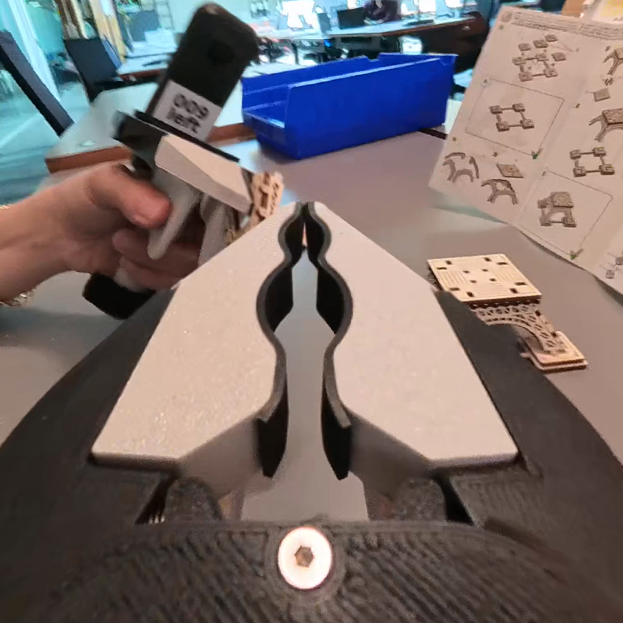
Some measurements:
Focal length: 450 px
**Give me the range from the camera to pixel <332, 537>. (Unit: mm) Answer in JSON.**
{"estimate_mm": 56}

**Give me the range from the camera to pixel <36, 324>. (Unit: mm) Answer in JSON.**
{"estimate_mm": 339}

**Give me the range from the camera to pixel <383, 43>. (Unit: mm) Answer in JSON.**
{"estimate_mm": 3188}

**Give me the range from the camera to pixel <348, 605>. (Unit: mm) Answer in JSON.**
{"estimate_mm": 52}

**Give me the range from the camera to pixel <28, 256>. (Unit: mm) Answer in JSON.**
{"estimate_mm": 293}

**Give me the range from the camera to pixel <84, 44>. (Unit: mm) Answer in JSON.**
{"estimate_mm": 2936}

